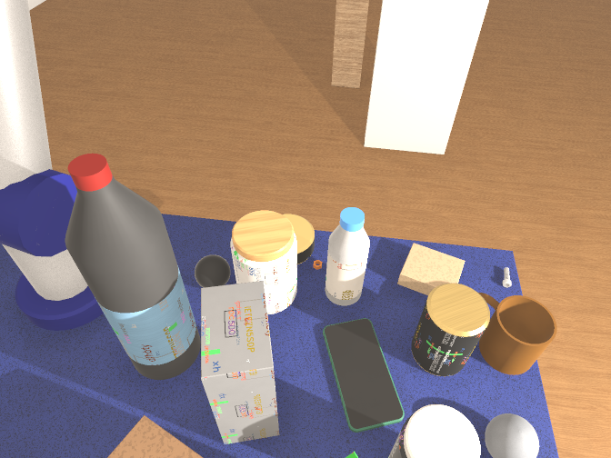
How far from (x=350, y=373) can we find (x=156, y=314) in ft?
0.823

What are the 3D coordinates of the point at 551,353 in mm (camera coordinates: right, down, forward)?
(780, 394, 1436)

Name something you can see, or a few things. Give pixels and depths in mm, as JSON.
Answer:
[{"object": "jar", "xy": [266, 256], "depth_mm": 558}, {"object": "mug", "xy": [521, 325], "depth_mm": 619}, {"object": "phone", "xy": [362, 375], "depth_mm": 584}, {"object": "ball", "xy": [212, 271], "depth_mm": 646}]

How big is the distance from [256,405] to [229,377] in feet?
0.244

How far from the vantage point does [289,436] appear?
0.541m

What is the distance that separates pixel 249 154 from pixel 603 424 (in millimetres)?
1624

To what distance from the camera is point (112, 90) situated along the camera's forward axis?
2.422 meters

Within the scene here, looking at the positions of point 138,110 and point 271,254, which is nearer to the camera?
point 271,254

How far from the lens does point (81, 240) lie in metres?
0.412

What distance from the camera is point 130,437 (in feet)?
1.605

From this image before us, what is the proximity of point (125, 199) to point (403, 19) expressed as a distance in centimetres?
156.5

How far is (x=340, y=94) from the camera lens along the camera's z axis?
2.441 m

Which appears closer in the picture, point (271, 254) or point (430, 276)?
point (271, 254)

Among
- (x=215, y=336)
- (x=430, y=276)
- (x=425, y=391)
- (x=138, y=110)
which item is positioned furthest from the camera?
(x=138, y=110)

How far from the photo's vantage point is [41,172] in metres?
0.514

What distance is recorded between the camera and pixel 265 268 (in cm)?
56.9

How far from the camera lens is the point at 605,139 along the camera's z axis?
7.244 feet

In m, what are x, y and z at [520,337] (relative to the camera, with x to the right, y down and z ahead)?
(0.296, 0.150, 0.626)
